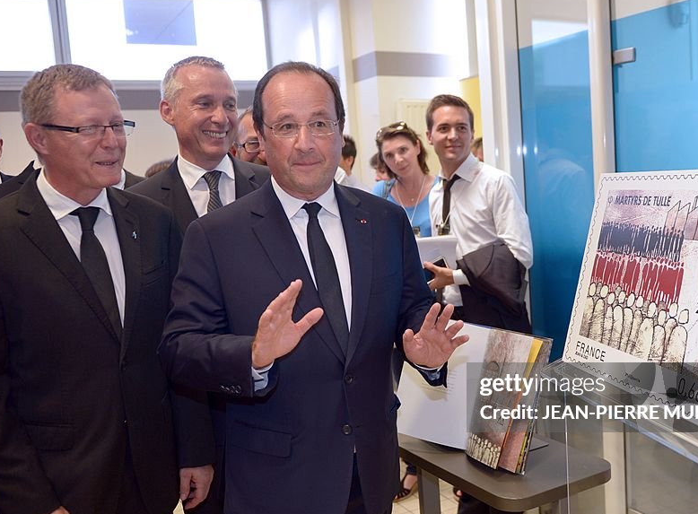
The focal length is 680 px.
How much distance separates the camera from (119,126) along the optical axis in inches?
65.4

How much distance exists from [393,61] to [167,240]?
4.21 m

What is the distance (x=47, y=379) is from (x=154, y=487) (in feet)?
1.20

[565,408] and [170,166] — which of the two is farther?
[170,166]

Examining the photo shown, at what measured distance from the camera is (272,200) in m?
1.52

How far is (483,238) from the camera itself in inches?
110

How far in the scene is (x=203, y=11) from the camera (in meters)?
6.76

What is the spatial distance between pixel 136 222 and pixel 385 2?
14.4 feet

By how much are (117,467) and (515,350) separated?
952 millimetres

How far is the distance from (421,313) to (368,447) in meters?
0.33

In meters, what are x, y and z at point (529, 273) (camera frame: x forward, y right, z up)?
(2.97, 0.79, -0.07)

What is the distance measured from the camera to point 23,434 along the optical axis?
1.46 m

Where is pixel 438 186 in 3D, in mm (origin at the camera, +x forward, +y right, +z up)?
(3049, 399, 315)

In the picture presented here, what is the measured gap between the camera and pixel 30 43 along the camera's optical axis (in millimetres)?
6201

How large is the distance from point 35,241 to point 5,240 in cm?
6

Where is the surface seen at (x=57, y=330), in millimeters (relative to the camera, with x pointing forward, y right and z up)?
(1475, -618, -157)

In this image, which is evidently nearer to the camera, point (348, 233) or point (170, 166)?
point (348, 233)

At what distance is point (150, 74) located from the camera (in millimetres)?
6567

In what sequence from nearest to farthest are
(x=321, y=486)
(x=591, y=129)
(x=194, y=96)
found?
(x=321, y=486)
(x=194, y=96)
(x=591, y=129)

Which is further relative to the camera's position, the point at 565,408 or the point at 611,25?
the point at 611,25

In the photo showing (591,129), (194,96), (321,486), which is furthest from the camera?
(591,129)

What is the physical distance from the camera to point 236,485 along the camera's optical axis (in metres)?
1.49

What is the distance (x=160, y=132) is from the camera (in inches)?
259
